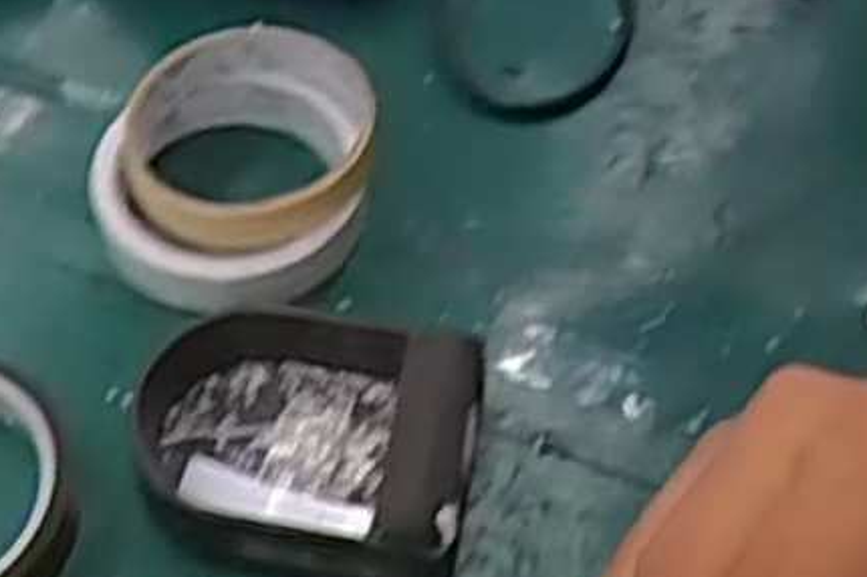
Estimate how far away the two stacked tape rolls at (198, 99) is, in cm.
53.0
